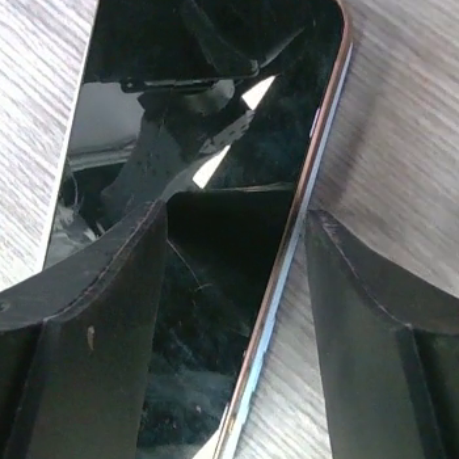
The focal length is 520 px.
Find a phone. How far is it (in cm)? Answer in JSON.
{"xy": [217, 63], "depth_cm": 14.1}
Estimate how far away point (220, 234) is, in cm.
14.6
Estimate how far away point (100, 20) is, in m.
0.151
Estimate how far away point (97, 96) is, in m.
0.153
